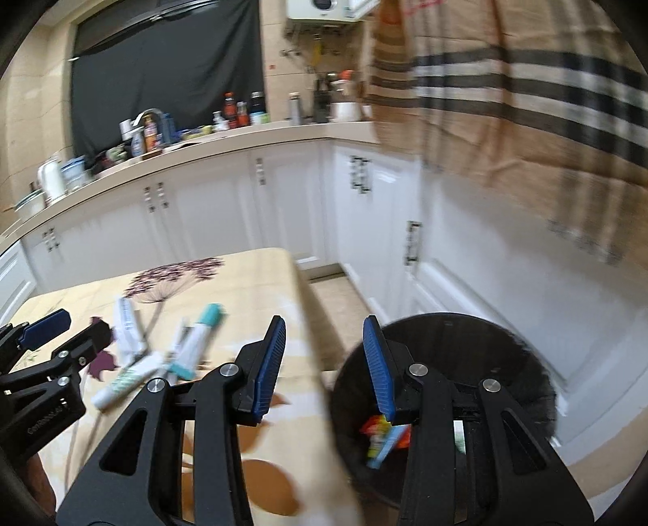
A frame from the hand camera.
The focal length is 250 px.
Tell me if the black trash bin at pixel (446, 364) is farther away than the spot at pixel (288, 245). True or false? False.
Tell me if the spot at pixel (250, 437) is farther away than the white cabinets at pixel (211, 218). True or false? False.
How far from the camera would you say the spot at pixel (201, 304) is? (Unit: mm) Roughly 263 millimeters.
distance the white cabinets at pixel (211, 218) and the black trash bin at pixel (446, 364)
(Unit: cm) Roughly 102.0 centimeters.
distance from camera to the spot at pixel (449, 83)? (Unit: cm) Roughly 27.0 centimeters.
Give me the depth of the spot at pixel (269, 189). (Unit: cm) Roughly 101.8 centimeters.
